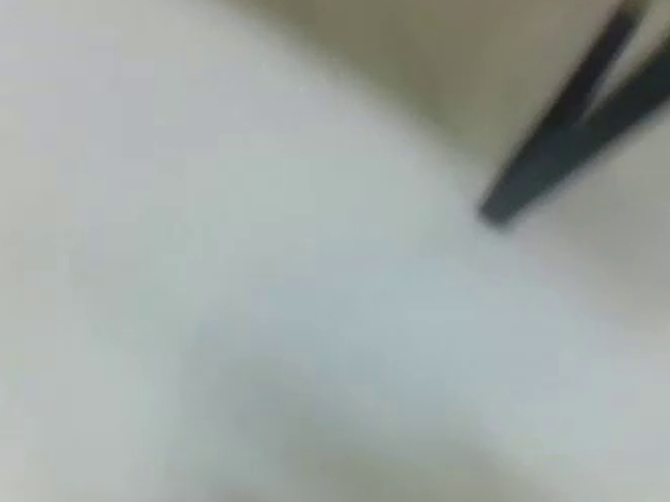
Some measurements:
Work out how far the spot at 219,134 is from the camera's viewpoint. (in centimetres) 23.6 cm.
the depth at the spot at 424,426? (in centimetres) 22.4 cm.
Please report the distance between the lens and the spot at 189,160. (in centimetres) 23.4 cm.
